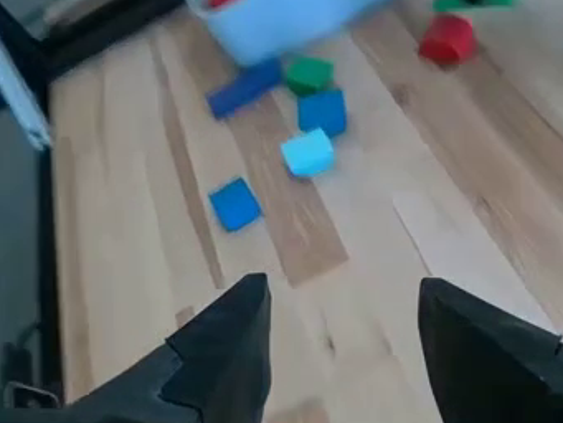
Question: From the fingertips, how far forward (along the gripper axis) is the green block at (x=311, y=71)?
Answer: Along where the gripper points, the separation between its tips and the green block at (x=311, y=71) is 36.9 cm.

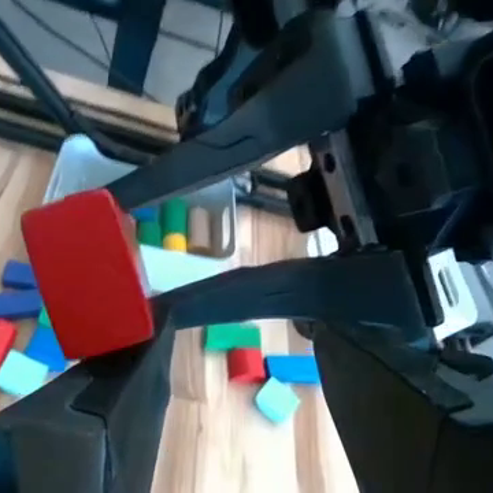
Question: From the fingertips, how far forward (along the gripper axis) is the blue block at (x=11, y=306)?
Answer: Along where the gripper points, the separation between its tips and the blue block at (x=11, y=306) is 26.9 cm.

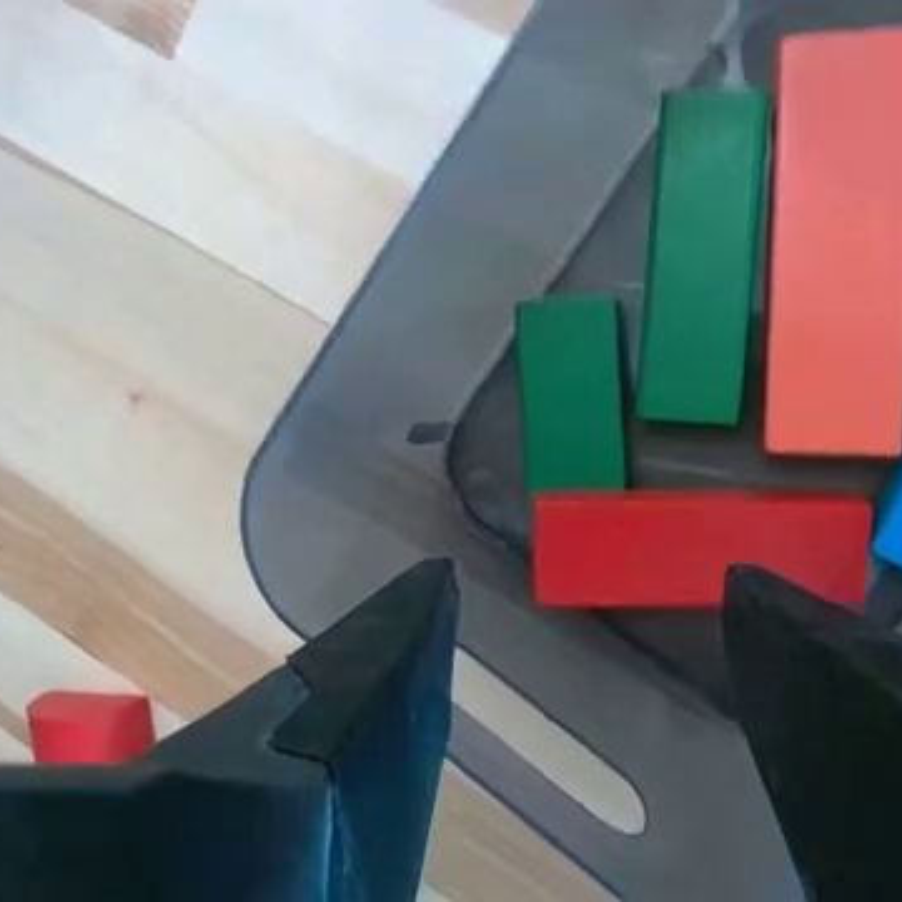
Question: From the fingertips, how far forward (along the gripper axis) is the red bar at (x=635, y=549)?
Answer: Along where the gripper points, the separation between its tips and the red bar at (x=635, y=549) is 6.7 cm.

